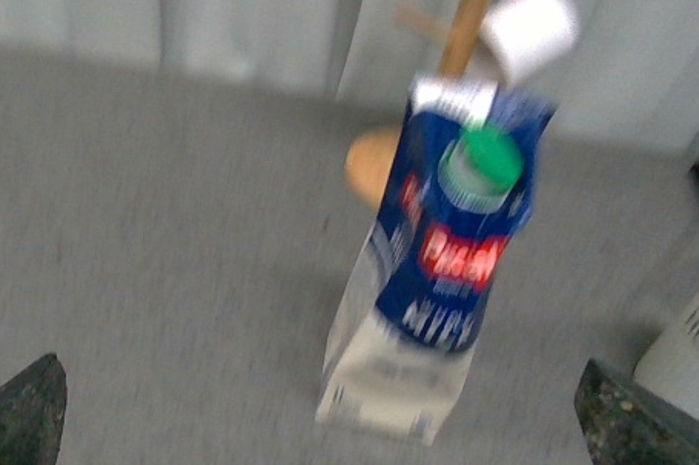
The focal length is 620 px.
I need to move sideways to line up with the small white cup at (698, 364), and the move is 26 centimetres to the right.
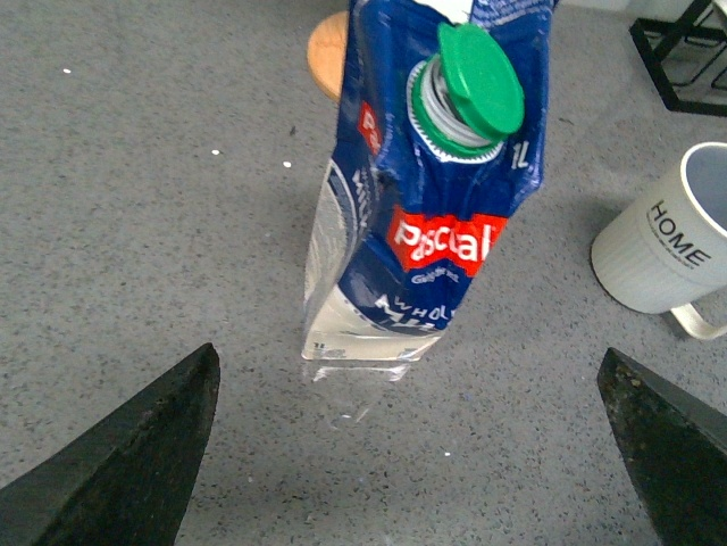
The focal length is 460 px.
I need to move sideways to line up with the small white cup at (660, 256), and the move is 18 centimetres to the right.
